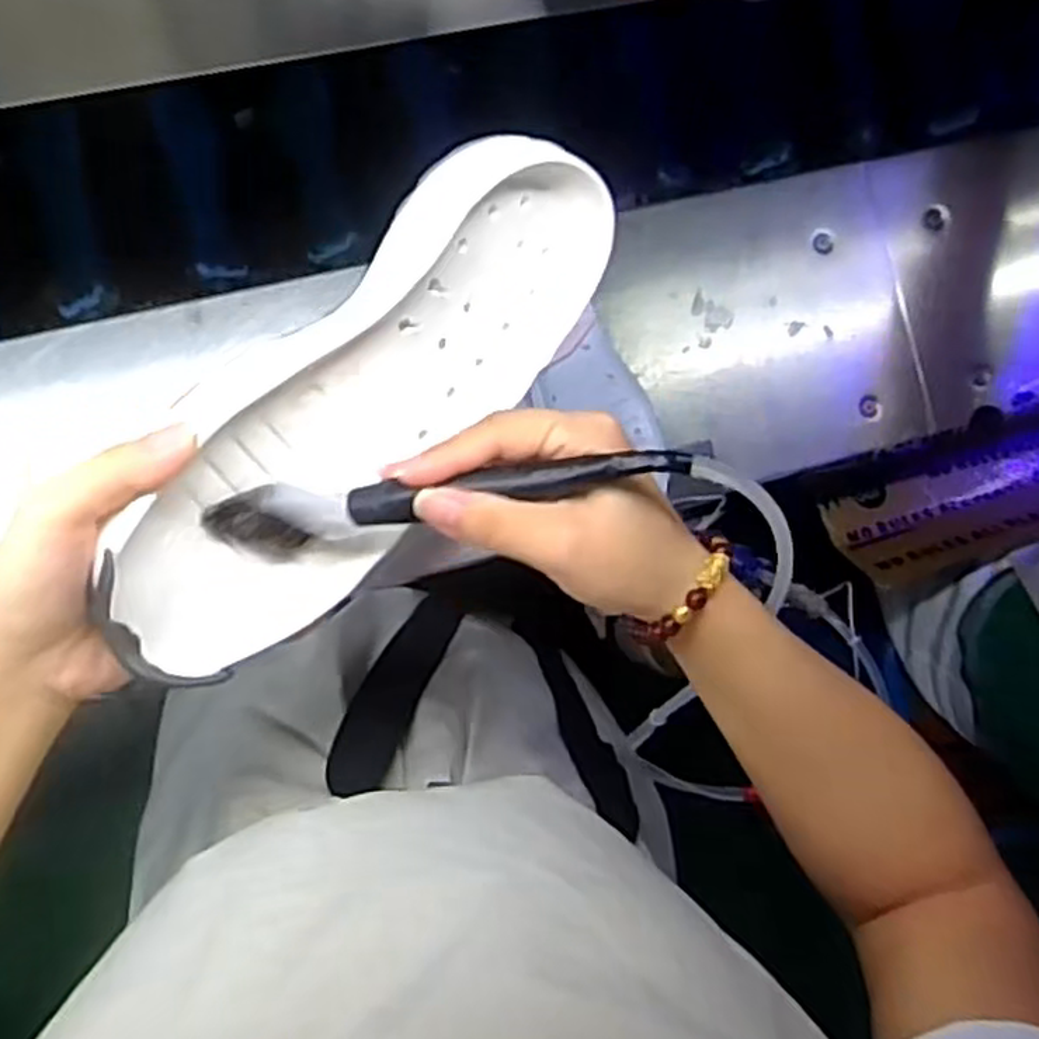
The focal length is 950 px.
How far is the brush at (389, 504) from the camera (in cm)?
33.4
